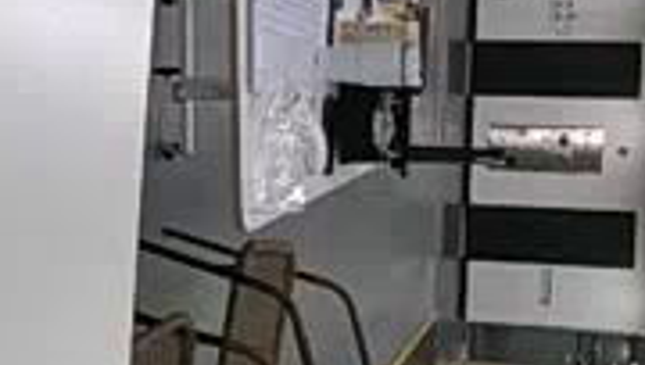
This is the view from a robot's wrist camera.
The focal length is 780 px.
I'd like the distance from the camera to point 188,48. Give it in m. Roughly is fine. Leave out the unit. 2.43
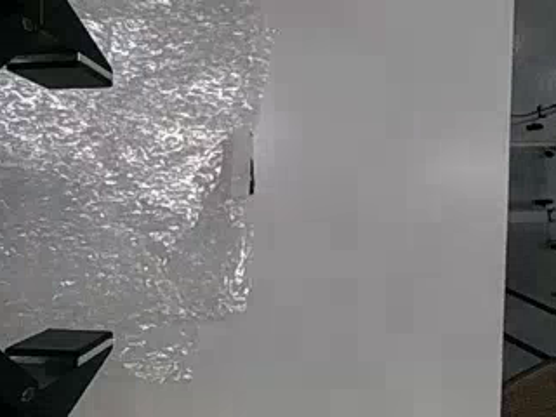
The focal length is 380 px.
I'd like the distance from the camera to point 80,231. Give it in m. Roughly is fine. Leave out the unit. 0.25
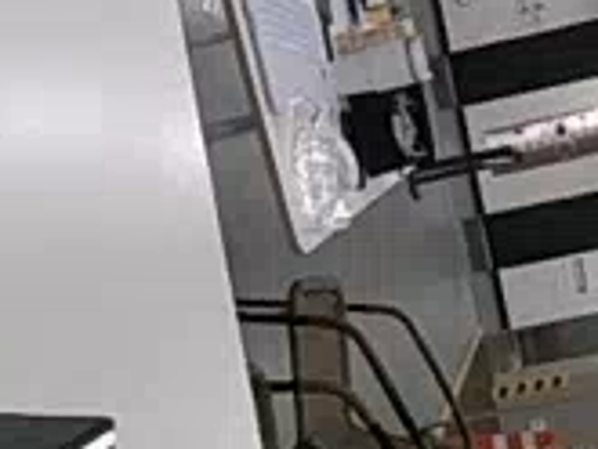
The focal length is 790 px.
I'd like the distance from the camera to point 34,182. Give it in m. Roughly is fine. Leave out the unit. 0.48
